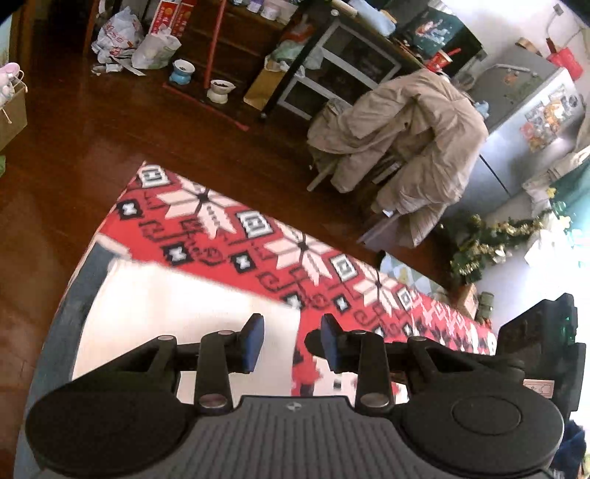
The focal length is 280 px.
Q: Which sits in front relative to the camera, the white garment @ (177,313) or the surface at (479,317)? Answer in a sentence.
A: Measured from the camera, the closer of the white garment @ (177,313) and the surface at (479,317) is the white garment @ (177,313).
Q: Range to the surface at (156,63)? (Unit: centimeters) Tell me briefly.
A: The surface at (156,63) sits 105.0cm from the camera.
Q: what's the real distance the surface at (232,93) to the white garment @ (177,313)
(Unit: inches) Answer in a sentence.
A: The distance separating the surface at (232,93) and the white garment @ (177,313) is roughly 57.7in.
